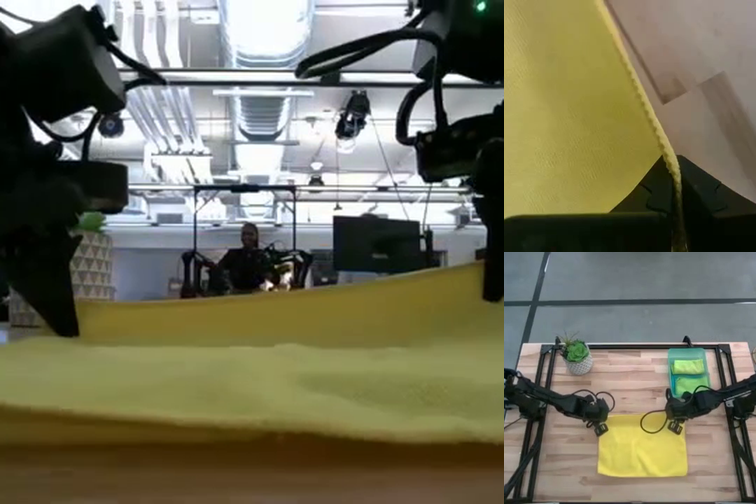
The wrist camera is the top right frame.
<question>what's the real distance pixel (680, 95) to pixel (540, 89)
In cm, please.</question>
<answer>8.6 cm</answer>
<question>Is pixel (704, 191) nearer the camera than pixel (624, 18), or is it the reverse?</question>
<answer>Pixel (704, 191)</answer>
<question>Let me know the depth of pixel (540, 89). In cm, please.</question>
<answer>14.6 cm</answer>
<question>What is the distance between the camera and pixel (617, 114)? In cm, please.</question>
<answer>14.3 cm</answer>
